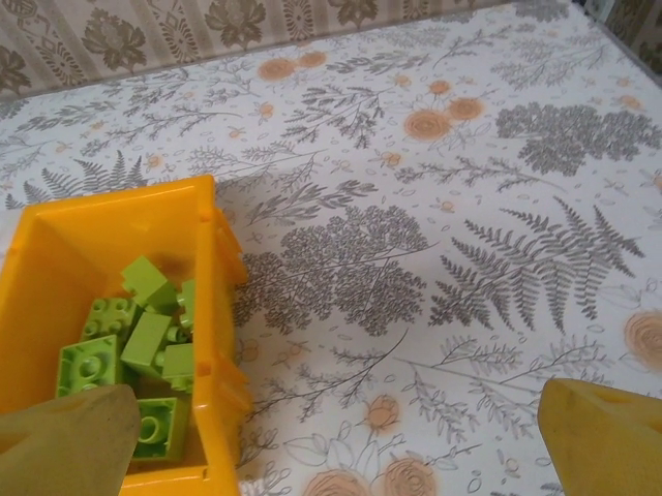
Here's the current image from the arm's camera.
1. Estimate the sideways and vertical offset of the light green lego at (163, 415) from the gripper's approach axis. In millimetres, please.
97 mm to the left, then 112 mm down
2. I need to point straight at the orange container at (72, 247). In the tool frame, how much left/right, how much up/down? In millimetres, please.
171 mm to the left, then 39 mm down
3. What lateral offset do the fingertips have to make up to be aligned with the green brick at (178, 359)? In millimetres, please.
90 mm to the left
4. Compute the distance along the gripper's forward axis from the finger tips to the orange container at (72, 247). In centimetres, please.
17.0 cm
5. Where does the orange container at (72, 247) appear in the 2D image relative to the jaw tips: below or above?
above
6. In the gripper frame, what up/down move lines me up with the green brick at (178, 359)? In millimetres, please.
84 mm down
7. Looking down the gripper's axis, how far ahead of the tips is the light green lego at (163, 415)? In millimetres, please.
97 mm
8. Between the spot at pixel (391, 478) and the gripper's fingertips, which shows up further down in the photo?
the spot at pixel (391, 478)
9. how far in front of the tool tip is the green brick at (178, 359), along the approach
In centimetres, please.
11.3 cm
